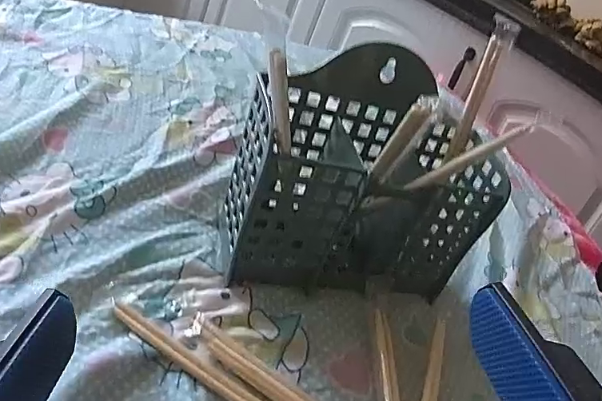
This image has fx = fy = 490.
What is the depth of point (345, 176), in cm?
28.4
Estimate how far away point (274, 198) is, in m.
0.286
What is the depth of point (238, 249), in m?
0.307
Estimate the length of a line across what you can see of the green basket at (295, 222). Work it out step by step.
Real size: about 17.6 cm
Edge pixels: (357, 291), (378, 43)
Size in pixels = sqrt((378 - 357)^2 + (291 - 43)^2) = 249 px
